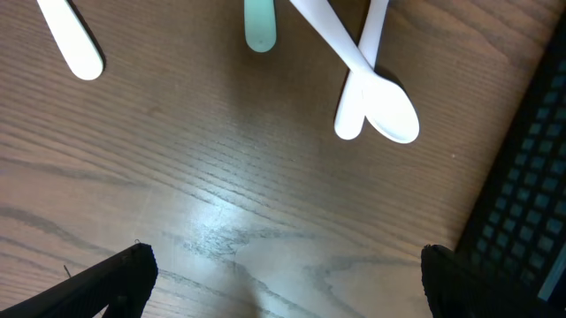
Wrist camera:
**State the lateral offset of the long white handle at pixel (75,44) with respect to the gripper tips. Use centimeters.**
14.7 to the left

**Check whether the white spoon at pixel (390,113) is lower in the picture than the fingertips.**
no

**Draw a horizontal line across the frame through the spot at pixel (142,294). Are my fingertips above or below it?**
above

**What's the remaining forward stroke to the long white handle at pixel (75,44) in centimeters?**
14.5

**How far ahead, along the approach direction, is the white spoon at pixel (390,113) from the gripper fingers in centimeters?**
13.9

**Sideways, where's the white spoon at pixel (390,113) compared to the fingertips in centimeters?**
8.1 to the right

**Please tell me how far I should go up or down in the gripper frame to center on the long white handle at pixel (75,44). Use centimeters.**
5.7 up

